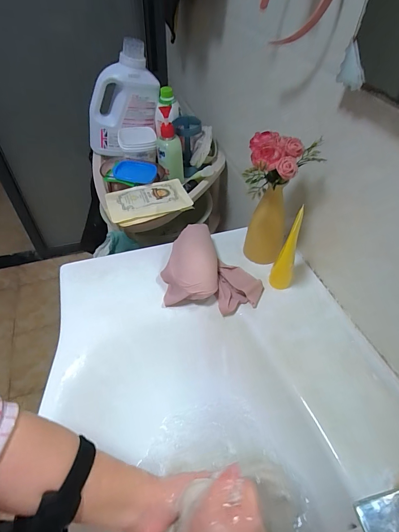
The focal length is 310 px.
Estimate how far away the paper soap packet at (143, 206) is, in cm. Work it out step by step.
Edges: (107, 212), (187, 193)
Actual size: about 17.8 cm
Apparent size = sqrt((187 - 107)^2 + (212 - 193)^2) = 82 px
Distance = focal length * actual size / apparent size = 310 * 17.8 / 82 = 67.3 cm
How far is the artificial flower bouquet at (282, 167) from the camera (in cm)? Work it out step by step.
Edges: (250, 160), (325, 160)
Actual size: about 10.9 cm
Apparent size = 325 - 250 = 75 px
Distance = focal length * actual size / apparent size = 310 * 10.9 / 75 = 45.1 cm
